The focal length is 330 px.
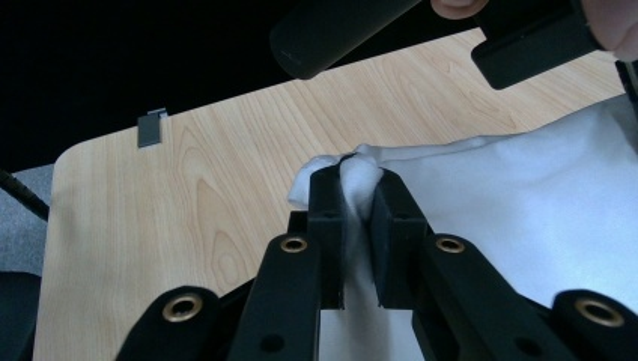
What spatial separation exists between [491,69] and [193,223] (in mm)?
226

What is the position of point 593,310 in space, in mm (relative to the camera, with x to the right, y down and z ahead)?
(46, 22, 55)

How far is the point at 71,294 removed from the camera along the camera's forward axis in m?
0.222

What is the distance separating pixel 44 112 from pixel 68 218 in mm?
815

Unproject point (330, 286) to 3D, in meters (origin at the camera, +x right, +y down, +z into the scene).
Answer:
(0.003, 0.026, 0.079)

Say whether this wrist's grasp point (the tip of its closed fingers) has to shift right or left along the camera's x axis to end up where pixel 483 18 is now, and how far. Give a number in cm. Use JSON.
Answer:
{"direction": "right", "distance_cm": 4.2}

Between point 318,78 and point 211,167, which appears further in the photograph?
point 318,78

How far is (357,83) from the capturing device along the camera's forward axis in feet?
1.166

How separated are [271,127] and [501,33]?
0.245m

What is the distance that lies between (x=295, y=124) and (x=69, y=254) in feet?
0.692

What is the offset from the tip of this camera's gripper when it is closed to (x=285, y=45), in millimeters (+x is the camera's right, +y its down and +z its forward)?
(-21, -55, 6)

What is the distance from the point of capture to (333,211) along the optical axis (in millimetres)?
80

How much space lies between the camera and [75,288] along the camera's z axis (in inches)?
8.84

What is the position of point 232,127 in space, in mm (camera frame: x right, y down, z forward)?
(-84, -52, 320)

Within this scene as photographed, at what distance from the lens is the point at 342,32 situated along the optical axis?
0.110m

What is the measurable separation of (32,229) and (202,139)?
1.221 m

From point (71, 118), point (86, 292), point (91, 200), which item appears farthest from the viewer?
point (71, 118)

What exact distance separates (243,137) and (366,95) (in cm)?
13.4

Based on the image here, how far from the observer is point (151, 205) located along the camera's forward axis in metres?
0.265

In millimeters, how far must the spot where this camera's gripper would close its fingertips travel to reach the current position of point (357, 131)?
205

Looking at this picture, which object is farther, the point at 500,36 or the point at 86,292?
the point at 86,292

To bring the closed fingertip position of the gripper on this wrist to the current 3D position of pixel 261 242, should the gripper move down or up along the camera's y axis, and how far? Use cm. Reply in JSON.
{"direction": "down", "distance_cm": 4.0}

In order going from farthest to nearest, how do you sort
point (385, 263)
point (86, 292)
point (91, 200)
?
1. point (91, 200)
2. point (86, 292)
3. point (385, 263)

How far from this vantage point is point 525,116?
1.025 feet

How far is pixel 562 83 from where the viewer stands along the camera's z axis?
13.49 inches

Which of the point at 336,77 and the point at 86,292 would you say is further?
the point at 336,77

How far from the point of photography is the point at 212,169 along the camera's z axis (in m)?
0.287
